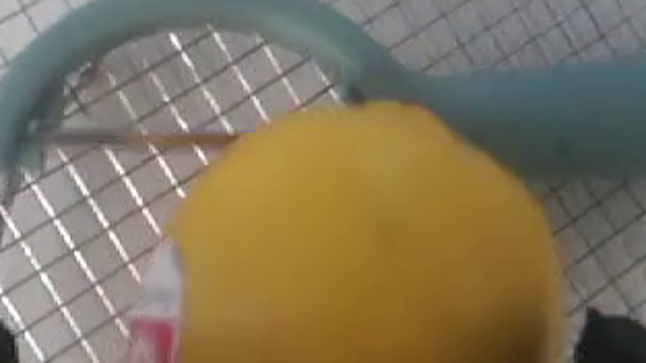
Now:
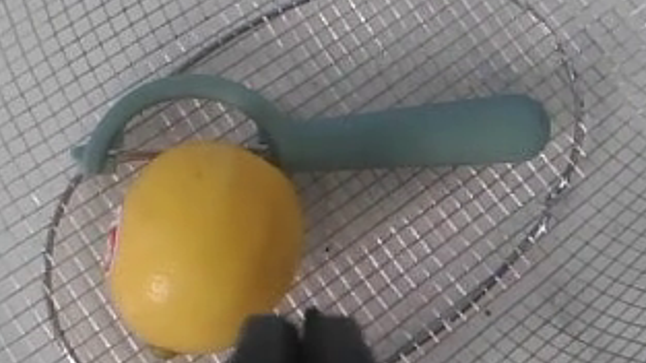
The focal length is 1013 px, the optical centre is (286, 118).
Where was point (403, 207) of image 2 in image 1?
[645, 260]
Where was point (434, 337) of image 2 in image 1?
out of view
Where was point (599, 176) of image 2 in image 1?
out of view
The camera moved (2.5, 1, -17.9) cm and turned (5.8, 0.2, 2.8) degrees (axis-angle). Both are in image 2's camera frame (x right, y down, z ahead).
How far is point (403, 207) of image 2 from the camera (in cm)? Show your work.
Match in image 1: (645, 260)
Lens distortion: small
Without the rotation = (645, 260) rotated by (-5.8, -0.2, -2.8) degrees = (657, 348)
Disparity in x = 657 − 403 = 254 px
Pixels from centre = 657 − 286 = 371 px
Depth = (focal length × move right − pixels from centre × move ahead) / disparity = (1013 × 2.5 − 371 × (-17.9)) / 254 = (2532.5 − (-6640.9)) / 254 = 9173.4 / 254 = 36.1 cm
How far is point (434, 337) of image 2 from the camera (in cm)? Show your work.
Match in image 1: out of view, so can't triangulate
Depth by eye ≈ 35.6 cm
